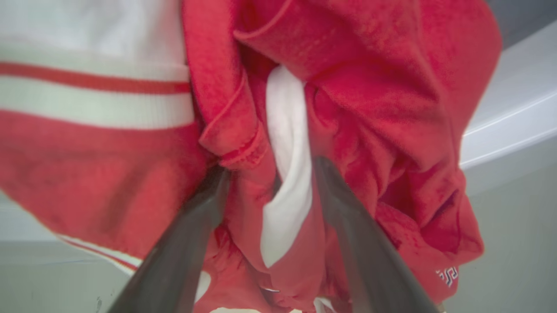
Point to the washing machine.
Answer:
(501,130)

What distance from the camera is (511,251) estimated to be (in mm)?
344

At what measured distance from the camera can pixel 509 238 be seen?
0.354 m

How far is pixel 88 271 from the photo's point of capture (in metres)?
0.380

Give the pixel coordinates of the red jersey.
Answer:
[392,108]

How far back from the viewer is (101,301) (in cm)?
35.9

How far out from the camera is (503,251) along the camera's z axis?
34.6 centimetres

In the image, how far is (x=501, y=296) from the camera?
0.316 meters
